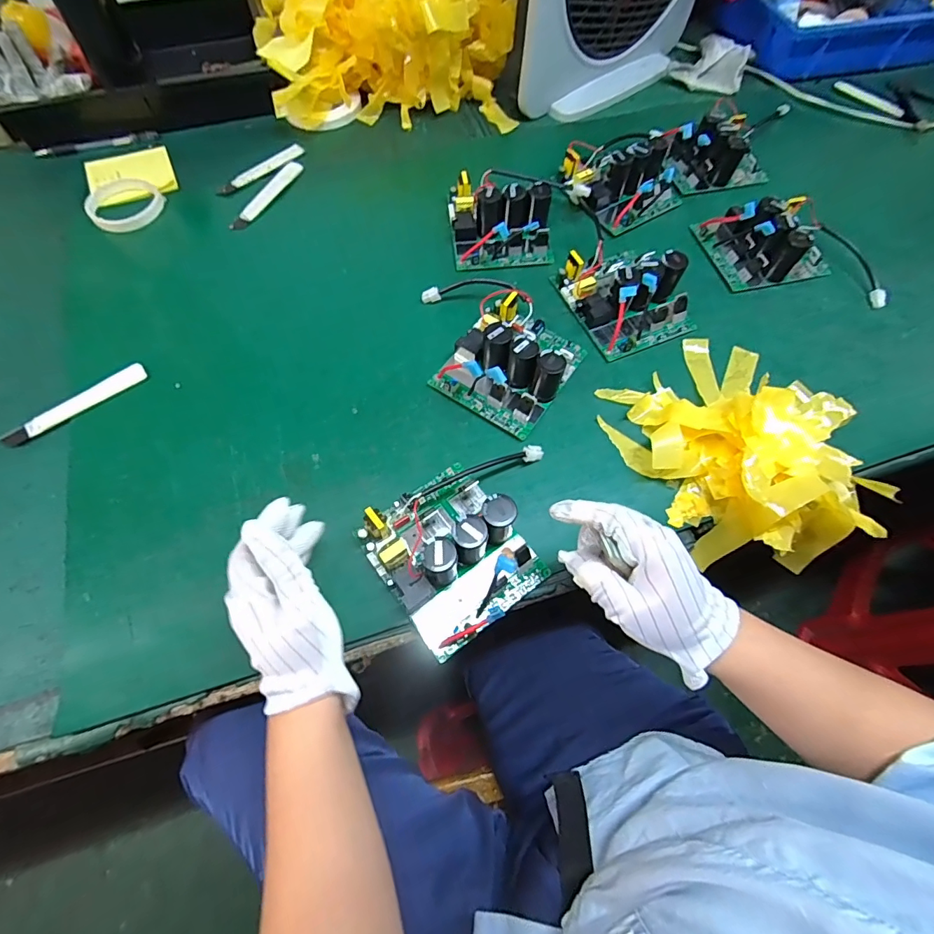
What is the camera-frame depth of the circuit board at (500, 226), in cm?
57.0
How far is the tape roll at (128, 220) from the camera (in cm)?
59.1
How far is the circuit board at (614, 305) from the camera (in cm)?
52.7
